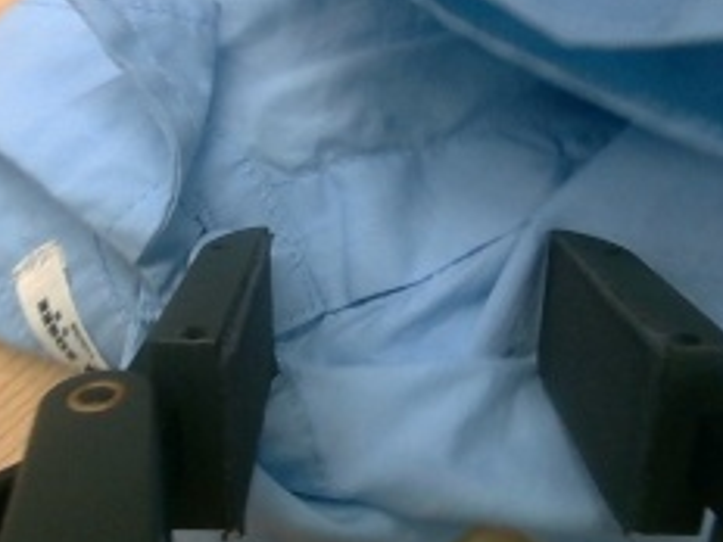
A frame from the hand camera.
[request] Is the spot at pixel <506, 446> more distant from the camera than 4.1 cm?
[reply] yes
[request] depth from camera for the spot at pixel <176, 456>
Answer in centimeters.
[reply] ~7.3 cm
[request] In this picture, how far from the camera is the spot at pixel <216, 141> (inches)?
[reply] ~4.7 in
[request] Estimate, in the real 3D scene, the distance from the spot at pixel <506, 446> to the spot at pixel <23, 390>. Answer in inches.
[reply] ~3.4 in
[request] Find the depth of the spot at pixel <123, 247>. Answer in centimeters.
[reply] ~10.0 cm
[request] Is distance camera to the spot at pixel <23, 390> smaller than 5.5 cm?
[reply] no
